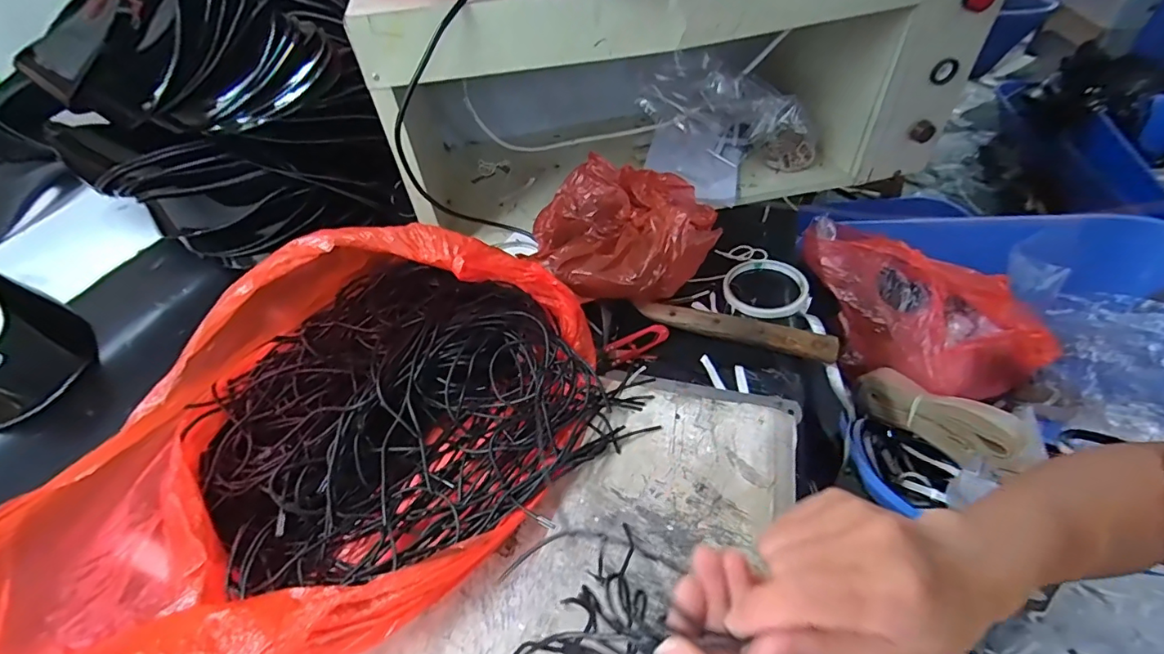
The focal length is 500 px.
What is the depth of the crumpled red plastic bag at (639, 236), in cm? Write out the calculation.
Opposite edges: (565, 178), (693, 276)
True size ≈ 17.8 cm
Apparent size = √((693 - 565)² + (276 - 178)²) = 161 px
Depth = focal length · true size / apparent size = 500 · 17.8 / 161 = 55.3 cm
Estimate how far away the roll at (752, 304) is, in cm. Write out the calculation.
Opposite edges: (722, 289), (809, 289)
True size ≈ 9.5 cm
Apparent size = 809 - 722 = 87 px
Depth = focal length · true size / apparent size = 500 · 9.5 / 87 = 54.6 cm
